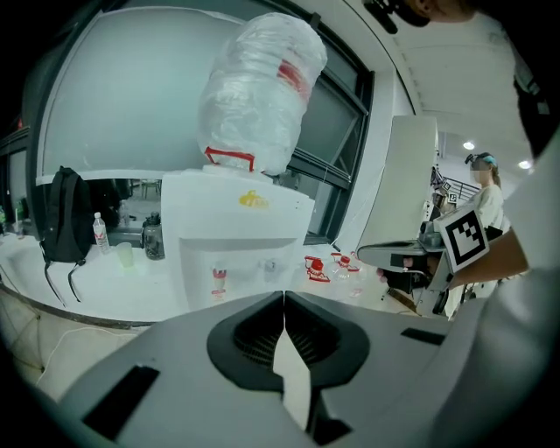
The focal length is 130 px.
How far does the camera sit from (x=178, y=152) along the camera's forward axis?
0.552 metres

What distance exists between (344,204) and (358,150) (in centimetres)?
57.2

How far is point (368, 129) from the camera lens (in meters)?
1.033

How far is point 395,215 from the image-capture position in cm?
88.2

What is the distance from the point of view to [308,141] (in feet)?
3.175

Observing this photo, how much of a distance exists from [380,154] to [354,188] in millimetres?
412

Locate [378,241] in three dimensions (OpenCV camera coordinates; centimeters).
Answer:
(83.8, 13.9, 100.0)

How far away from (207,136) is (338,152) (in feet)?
4.478

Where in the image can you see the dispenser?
(235, 241)

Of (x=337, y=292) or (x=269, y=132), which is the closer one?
(x=269, y=132)

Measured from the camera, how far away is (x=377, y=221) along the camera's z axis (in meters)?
1.017

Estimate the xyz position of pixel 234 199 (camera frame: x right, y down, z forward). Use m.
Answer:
(-0.075, -0.042, 0.201)

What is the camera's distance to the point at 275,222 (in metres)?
0.258

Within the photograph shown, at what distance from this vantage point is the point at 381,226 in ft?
3.218

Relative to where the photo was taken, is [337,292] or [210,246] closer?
[210,246]

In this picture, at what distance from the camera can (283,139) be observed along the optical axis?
0.815 ft

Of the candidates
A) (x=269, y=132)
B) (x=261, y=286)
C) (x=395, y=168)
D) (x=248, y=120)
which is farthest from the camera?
(x=395, y=168)

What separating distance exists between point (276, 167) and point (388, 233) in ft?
3.668
